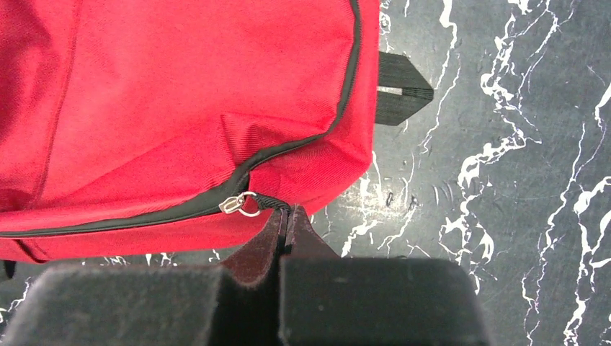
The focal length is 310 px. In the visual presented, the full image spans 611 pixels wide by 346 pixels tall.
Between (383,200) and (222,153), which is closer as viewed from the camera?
(222,153)

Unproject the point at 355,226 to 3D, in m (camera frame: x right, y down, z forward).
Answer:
(0.045, 0.046, 0.283)

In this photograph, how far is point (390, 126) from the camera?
0.861 feet

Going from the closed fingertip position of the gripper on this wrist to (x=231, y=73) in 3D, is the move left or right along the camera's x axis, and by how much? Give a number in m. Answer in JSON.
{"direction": "left", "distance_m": 0.048}

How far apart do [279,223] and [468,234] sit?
9.15 inches

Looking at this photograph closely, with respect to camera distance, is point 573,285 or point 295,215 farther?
point 573,285

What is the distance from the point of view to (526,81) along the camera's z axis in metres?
0.252

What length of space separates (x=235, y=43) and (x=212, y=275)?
0.224 meters

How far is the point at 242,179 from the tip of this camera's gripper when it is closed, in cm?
7.8

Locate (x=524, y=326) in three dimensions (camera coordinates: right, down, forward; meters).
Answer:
(0.214, 0.147, 0.303)

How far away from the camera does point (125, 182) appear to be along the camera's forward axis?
23.6cm

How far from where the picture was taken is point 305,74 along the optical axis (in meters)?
0.233

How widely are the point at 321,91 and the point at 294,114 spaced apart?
2.6 cm

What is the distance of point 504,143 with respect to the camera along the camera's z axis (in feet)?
0.863

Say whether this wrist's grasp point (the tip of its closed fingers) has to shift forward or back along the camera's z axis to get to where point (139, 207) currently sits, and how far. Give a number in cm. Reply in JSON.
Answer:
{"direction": "forward", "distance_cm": 6.8}

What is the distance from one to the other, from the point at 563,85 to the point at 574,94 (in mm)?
13

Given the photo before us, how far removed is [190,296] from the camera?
31 millimetres

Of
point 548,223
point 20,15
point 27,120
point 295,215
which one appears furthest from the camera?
point 548,223

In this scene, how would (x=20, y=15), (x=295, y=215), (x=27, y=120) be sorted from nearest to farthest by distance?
(x=295, y=215) < (x=20, y=15) < (x=27, y=120)

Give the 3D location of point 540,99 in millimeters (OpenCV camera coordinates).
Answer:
(193, -63, 254)

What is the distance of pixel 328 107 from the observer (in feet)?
0.765

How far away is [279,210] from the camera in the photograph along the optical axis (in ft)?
0.432

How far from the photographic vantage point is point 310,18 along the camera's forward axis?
223mm

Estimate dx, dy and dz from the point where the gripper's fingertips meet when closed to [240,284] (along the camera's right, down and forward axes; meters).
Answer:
(-0.001, -0.003, -0.107)

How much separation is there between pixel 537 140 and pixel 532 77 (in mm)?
52

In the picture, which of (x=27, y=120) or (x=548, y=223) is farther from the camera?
(x=548, y=223)

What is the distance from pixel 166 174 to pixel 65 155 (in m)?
0.087
